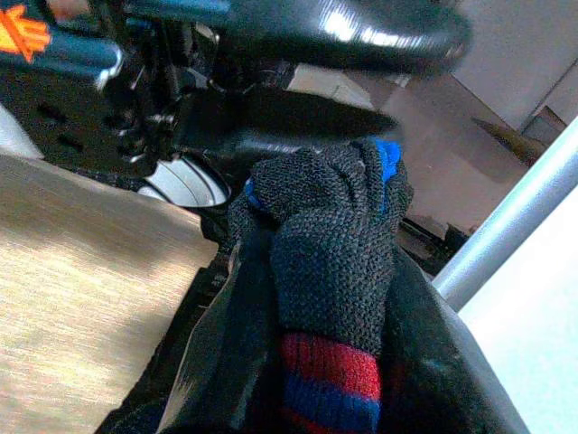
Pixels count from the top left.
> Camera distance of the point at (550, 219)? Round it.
0.25m
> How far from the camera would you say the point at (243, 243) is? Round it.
0.08m
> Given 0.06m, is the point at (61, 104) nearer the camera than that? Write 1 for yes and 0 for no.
0
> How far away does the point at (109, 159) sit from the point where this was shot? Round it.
0.10m
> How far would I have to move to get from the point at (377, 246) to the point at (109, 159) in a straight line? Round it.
0.07m
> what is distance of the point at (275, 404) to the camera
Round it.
0.05m
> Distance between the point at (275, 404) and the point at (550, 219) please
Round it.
0.27m
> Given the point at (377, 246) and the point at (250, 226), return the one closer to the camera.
The point at (377, 246)
